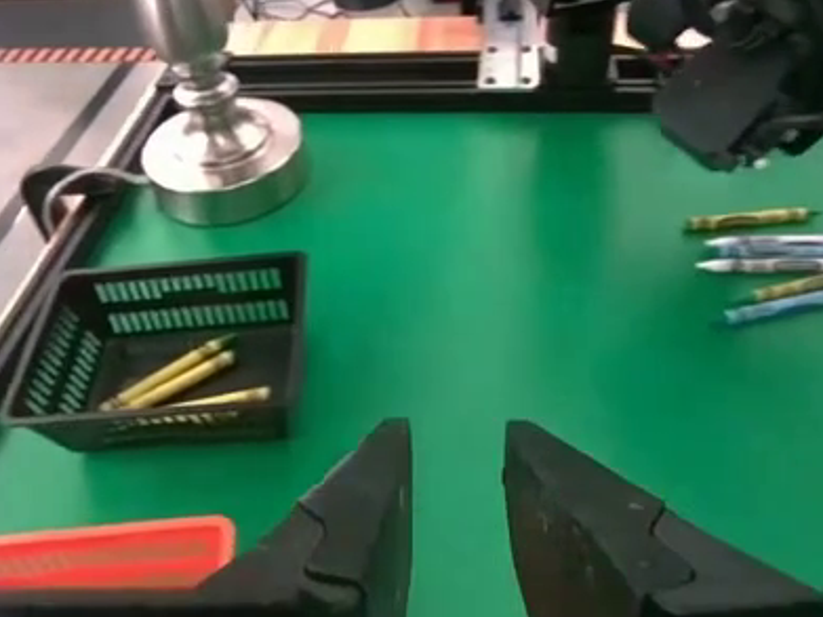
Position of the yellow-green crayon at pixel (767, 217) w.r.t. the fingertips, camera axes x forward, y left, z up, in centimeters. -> [35.8, -24.5, 9.7]
